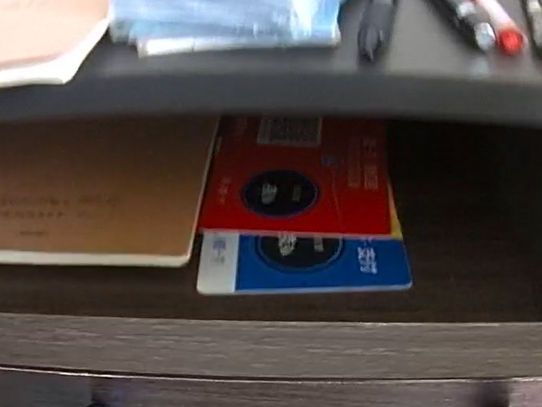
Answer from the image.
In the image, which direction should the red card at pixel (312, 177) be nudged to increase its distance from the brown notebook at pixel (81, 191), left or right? right
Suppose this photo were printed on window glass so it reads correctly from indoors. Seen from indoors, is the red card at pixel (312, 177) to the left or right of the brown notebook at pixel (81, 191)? right
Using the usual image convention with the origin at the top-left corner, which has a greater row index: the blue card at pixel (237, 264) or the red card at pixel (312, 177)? the blue card
